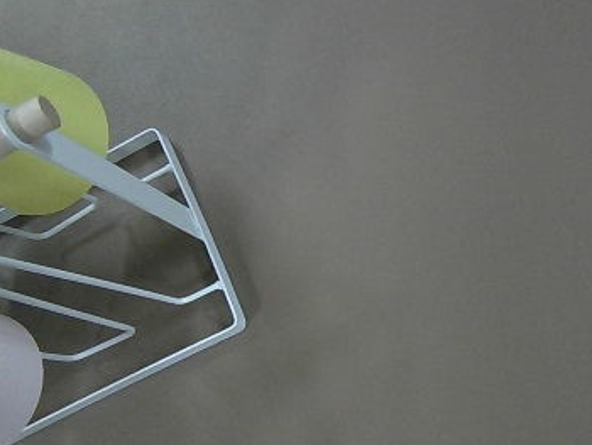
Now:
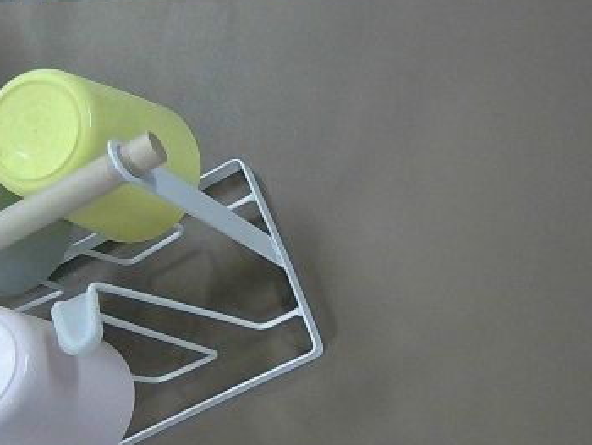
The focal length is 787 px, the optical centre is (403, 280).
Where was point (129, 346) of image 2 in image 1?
[41, 323]
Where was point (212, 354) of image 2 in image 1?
[130, 330]
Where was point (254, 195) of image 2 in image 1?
[172, 166]
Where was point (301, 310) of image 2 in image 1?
[222, 284]
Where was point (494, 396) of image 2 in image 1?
[419, 368]
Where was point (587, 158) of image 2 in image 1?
[511, 125]
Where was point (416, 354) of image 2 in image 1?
[341, 327]
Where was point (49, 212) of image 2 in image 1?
out of view
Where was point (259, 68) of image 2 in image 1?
[176, 34]
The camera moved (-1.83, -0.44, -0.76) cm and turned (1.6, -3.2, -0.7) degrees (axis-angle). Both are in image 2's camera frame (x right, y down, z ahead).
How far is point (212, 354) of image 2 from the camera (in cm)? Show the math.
Same point in image 1: (130, 330)
Lens distortion: small
With the camera's turn undone = (130, 330) rotated by (-1.6, 3.2, 0.7) degrees = (177, 348)
Parallax in x = 177 − 212 = -35 px
Pixels from centre = 177 − 403 = -226 px
Depth = (focal length × move right − pixels from centre × move ahead) ÷ parallax = (787 × (-1.83) − (-226) × (-0.76)) ÷ (-35) = (-1440.21 − 171.76) ÷ (-35) = -1611.97 ÷ (-35) = 46.1 cm
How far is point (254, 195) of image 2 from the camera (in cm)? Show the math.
Same point in image 1: (172, 166)
Lens distortion: small
With the camera's turn undone = (172, 166) rotated by (-1.6, 3.2, 0.7) degrees = (221, 187)
Parallax in x = 221 − 254 = -33 px
Pixels from centre = 221 − 403 = -182 px
Depth = (focal length × move right − pixels from centre × move ahead) ÷ parallax = (787 × (-1.83) − (-182) × (-0.76)) ÷ (-33) = (-1440.21 − 138.32) ÷ (-33) = -1578.53 ÷ (-33) = 47.8 cm
